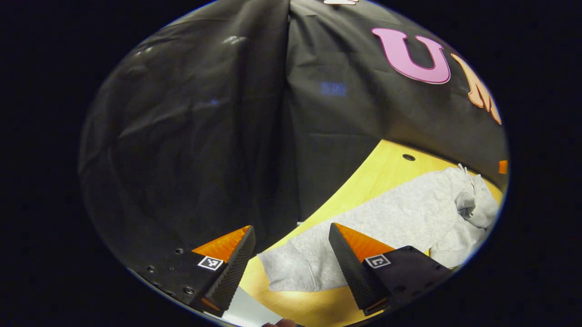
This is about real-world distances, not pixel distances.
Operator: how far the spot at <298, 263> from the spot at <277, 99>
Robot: It comes to 0.54 metres.
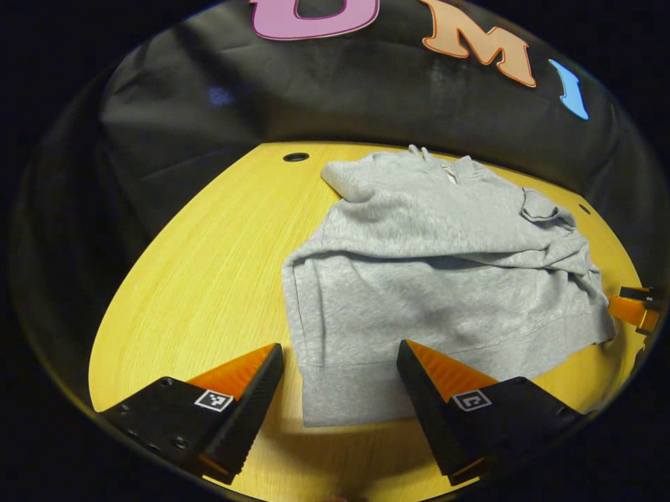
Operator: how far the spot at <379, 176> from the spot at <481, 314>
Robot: It comes to 0.22 metres.
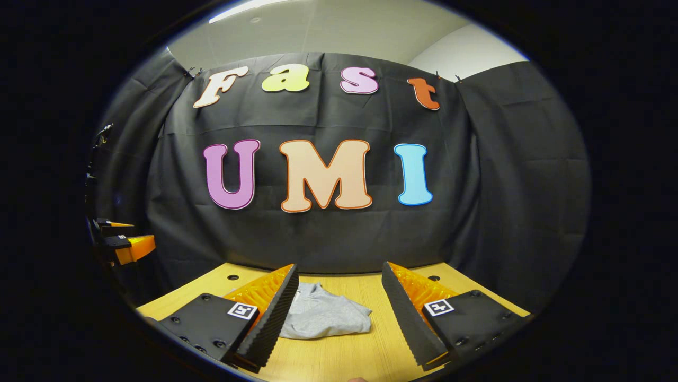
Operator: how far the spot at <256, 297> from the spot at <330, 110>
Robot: It comes to 0.80 metres.
